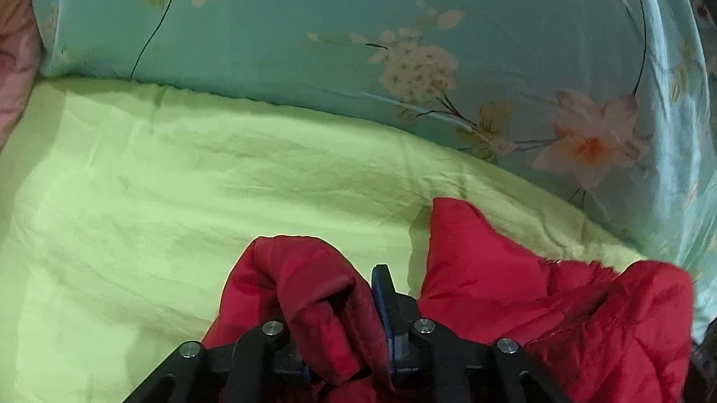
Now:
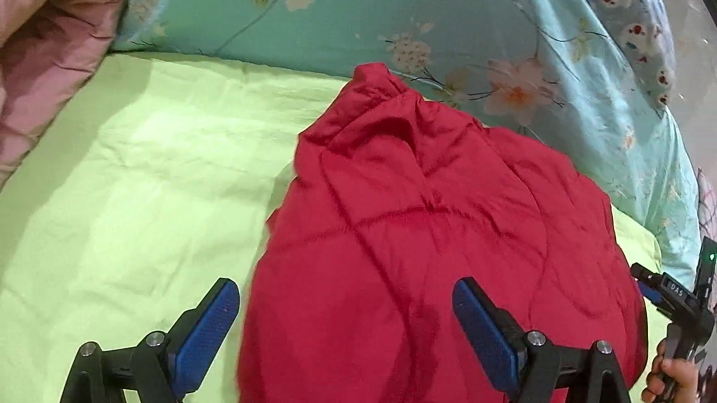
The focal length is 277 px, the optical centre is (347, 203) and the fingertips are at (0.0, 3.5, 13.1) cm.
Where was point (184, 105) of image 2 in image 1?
[85, 165]
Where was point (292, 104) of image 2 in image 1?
[214, 161]
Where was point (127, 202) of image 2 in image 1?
[36, 312]
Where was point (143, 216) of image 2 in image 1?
[50, 335]
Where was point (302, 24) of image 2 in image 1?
[220, 25]
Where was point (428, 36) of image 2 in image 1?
[452, 36]
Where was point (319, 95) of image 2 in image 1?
[253, 148]
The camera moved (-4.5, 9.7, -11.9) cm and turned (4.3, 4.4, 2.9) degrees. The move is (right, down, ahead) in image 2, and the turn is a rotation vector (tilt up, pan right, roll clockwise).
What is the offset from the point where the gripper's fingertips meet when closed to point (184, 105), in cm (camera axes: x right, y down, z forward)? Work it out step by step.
Match in image 1: (85, 165)
Lens distortion: too large to triangulate
Depth ≈ 24.6 cm
Right of the camera ≈ -17.5 cm
Down from the camera ≈ -10.5 cm
Offset = (right, down, depth) - fingertips = (-17.5, -10.5, 24.6) - (0.0, 3.5, 13.1) = (-17.5, -14.0, 11.5) cm
Between the fingers? no
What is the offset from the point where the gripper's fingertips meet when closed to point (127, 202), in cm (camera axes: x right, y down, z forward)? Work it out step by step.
Match in image 1: (36, 312)
Lens distortion: too large to triangulate
Depth ≈ 18.1 cm
Right of the camera ≈ -18.8 cm
Down from the camera ≈ -0.1 cm
Offset = (right, down, depth) - fingertips = (-18.8, -0.1, 18.1) - (0.0, 3.5, 13.1) = (-18.8, -3.6, 5.0) cm
Between the fingers? no
